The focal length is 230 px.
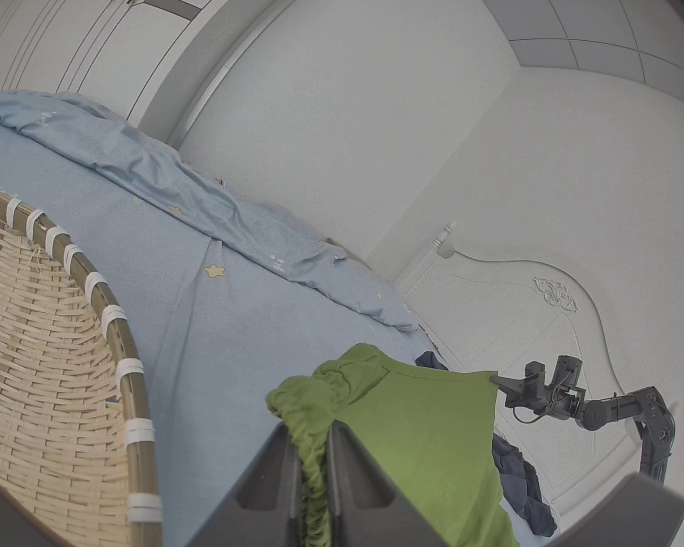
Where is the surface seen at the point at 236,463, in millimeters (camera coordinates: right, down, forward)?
(-71, 132, 119)

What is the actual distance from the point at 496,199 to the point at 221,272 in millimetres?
1483

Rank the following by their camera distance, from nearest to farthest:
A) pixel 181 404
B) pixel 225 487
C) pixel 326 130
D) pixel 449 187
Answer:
pixel 225 487 < pixel 181 404 < pixel 326 130 < pixel 449 187

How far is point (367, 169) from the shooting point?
1.569m

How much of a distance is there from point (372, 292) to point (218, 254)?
48.2cm

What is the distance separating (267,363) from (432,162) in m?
1.932

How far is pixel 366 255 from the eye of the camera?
1.901 meters

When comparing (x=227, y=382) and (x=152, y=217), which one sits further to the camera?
(x=152, y=217)

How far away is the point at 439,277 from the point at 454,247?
0.200 metres

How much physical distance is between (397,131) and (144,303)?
1.776 m

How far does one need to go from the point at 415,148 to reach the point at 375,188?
0.432 metres

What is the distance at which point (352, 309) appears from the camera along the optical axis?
2.079 ft

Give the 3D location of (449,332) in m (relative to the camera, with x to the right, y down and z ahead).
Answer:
(0.531, 0.278, 1.074)

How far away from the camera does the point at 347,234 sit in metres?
1.744

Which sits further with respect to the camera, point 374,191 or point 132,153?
point 374,191

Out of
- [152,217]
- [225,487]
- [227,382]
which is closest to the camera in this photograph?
[225,487]

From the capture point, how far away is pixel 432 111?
150.1cm

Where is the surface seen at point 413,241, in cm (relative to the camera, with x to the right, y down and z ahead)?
(49.9, -23.0, 161.1)

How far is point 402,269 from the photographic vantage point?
156.0 cm

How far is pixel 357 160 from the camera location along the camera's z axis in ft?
4.952

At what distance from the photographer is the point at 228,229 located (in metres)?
0.427

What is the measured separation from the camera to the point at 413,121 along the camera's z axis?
4.930ft
